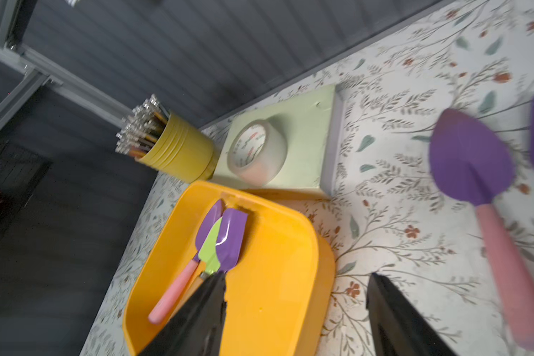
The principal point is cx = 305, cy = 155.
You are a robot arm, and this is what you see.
Question: What are the components, in cm, of the vector that starts at the fingertips and ends at the shovel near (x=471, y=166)? Use camera axes x right, y down, z forward.
Answer: [18.5, -3.6, 16.1]

Question: Give me the signed offset of the pink handle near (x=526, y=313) from the camera along each of the axes x right, y down, z forward, in cm.
Answer: [16.5, 10.9, 17.3]

